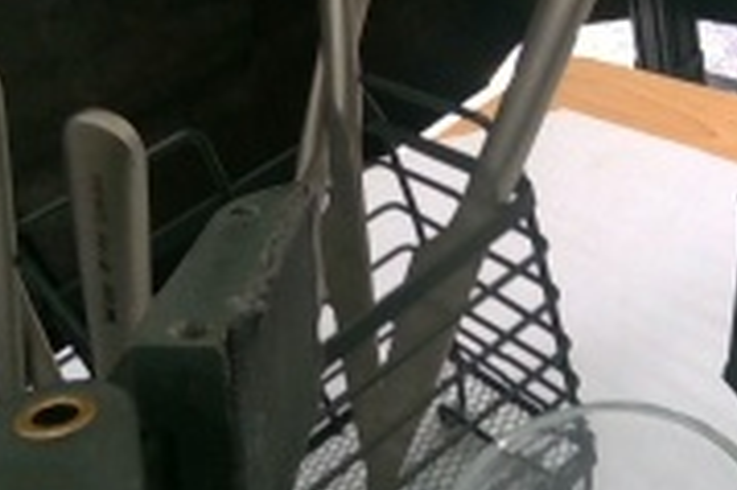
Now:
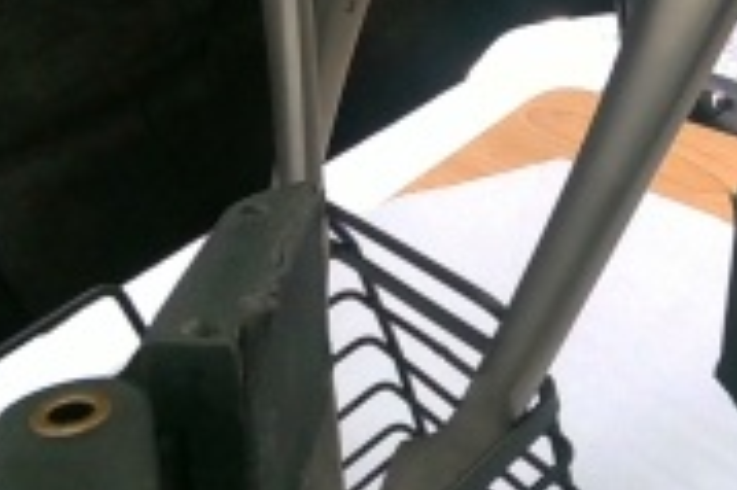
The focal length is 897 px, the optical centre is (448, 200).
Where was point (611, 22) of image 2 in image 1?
[625, 28]
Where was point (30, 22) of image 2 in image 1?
[79, 27]
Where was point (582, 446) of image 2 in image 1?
[577, 327]
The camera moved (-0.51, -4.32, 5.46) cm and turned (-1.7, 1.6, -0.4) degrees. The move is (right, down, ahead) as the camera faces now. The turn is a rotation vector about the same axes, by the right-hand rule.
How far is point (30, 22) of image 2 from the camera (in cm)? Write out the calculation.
Match in image 1: (79, 27)
Lens distortion: small
Without the rotation = (79, 27) rotated by (1.7, -1.6, 0.4) degrees = (48, -6)
Parallax in y = -6 - 22 = -28 px
Pixels from centre = -6 - 200 = -206 px
Depth = (focal length × move down - pixels from centre × move ahead) / parallax = (897 × (-4.32) - (-206) × 5.46) / (-28) = (-3875.04 - (-1124.76)) / (-28) = -2750.28 / (-28) = 98.2 cm
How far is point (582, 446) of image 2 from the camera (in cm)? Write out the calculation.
Match in image 1: (577, 327)
Lens distortion: small
Without the rotation = (577, 327) rotated by (1.7, -1.6, 0.4) degrees = (550, 300)
Parallax in y = 300 - 446 = -146 px
Pixels from centre = 300 - 200 = 100 px
Depth = (focal length × move down - pixels from centre × move ahead) / parallax = (897 × (-4.32) - 100 × 5.46) / (-146) = (-3875.04 - 546) / (-146) = -4421.04 / (-146) = 30.3 cm
